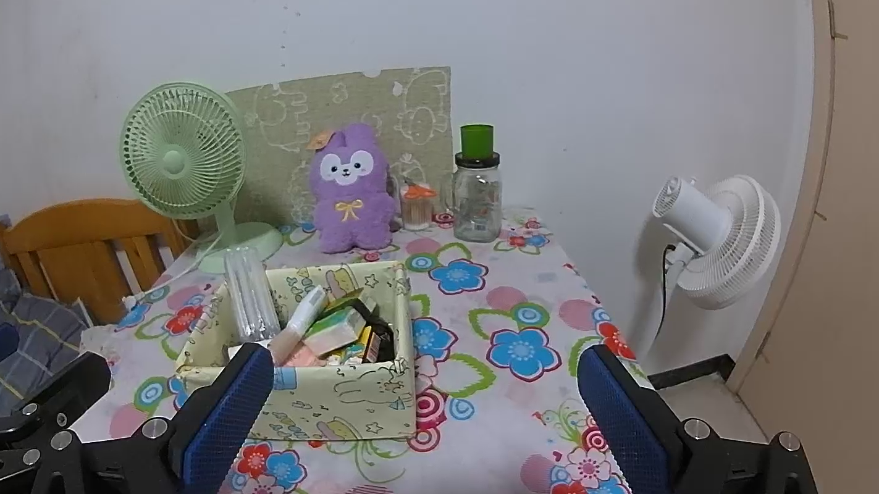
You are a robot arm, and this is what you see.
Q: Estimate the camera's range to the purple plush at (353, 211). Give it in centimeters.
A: 59.9 centimeters
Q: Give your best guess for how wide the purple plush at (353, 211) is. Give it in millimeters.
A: 127 millimeters
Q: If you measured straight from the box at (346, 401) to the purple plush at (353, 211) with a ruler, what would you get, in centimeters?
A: 37.6 centimeters
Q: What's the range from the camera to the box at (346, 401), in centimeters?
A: 26.7 centimeters
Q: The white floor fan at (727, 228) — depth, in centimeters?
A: 56.1 centimeters
